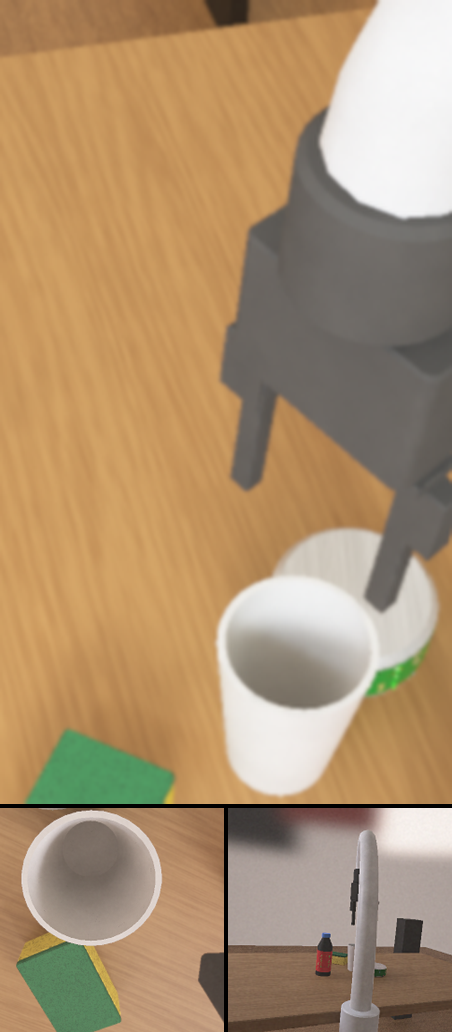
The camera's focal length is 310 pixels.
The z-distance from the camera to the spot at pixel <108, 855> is 24.8 centimeters.
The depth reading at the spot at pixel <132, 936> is 28.2 centimeters.
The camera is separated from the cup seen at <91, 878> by 25.1 centimeters.
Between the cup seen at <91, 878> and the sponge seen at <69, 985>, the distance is 8.8 centimeters.
